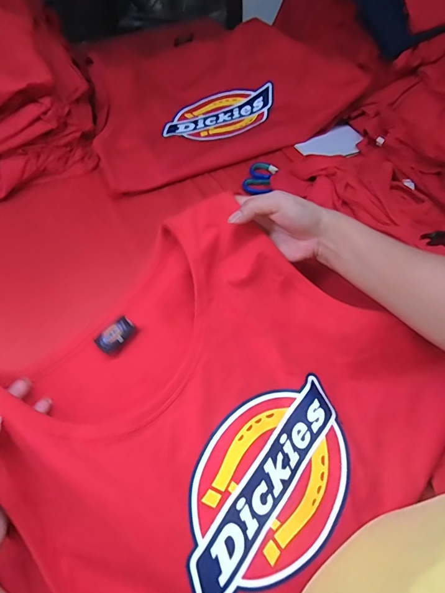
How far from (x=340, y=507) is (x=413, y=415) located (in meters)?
0.124

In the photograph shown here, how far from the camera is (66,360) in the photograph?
0.387m

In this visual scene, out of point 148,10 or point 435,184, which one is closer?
point 435,184

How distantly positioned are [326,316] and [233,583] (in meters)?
0.262

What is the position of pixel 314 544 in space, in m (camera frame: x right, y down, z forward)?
(0.083, 0.224, 0.347)

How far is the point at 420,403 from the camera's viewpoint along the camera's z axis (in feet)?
1.344

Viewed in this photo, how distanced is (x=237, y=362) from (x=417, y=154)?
18.84 inches

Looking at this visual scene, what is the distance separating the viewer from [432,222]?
20.82 inches

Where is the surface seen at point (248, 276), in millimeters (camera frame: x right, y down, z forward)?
(28, -22, 424)

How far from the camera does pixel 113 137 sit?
2.160 ft

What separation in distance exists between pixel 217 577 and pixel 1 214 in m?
0.595

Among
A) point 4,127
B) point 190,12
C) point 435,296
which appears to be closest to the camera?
point 435,296

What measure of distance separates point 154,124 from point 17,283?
37.3 centimetres

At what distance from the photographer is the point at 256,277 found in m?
0.427

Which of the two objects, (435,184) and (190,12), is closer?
(435,184)

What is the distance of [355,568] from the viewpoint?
265 millimetres

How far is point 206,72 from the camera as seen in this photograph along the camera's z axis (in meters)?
0.766

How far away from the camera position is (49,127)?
0.585 meters

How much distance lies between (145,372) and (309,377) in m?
0.176

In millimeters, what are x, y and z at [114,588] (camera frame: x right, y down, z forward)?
(-90, 242, 320)

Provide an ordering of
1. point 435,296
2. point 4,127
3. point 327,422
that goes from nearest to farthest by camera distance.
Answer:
point 435,296 < point 327,422 < point 4,127

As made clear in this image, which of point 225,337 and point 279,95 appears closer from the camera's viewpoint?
point 225,337

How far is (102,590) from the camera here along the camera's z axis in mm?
319
